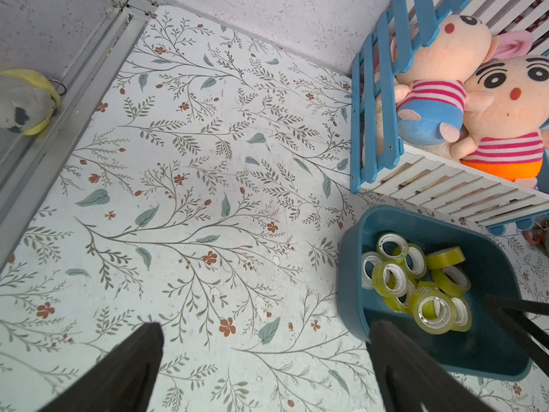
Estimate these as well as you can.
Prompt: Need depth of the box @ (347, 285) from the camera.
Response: about 28.8 centimeters

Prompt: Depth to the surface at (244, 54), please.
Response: about 40.3 centimeters

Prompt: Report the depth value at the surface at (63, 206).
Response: about 25.8 centimeters

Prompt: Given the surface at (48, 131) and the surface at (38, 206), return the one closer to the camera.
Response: the surface at (38, 206)

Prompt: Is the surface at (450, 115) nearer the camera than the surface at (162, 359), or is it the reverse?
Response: the surface at (162, 359)

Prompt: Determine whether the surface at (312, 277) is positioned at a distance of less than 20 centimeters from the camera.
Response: no

